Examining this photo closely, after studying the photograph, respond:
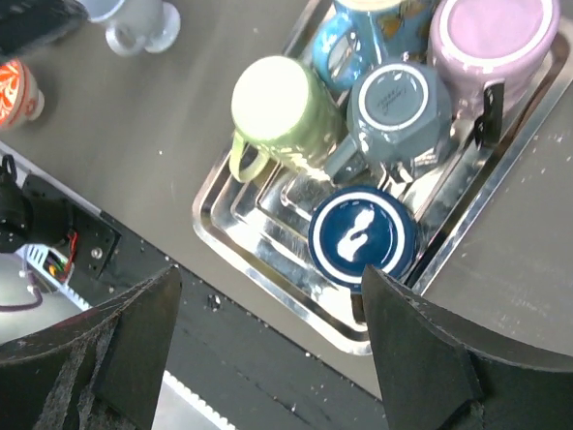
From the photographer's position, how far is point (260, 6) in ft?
1.456

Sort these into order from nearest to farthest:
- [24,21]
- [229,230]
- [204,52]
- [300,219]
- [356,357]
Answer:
[24,21] → [356,357] → [300,219] → [229,230] → [204,52]

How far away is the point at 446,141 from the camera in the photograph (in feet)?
1.021

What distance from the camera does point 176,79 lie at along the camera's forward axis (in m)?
0.479

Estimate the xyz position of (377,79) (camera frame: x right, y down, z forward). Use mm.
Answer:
(65, -96, 272)

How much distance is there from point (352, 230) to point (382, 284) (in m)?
0.173

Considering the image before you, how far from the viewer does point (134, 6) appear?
1.338 ft

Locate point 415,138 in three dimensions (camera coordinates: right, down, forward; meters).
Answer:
(0.091, -0.053, 0.268)

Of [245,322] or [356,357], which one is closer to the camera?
[356,357]

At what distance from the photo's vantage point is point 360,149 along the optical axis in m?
0.302

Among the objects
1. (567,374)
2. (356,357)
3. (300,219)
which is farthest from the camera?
(300,219)

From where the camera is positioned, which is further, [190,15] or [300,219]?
[190,15]

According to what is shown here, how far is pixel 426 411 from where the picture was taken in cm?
8.7

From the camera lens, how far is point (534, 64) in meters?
0.272

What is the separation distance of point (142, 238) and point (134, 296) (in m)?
0.397

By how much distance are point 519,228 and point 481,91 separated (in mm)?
126

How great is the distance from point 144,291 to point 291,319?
30.3 cm

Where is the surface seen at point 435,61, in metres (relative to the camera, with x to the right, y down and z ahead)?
(0.114, -0.118, 0.294)

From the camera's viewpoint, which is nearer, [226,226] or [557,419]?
[557,419]

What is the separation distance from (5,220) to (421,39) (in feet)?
1.476

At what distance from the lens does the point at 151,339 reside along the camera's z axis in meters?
0.112

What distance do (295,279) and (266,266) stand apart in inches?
1.38

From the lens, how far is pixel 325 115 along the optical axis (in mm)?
337
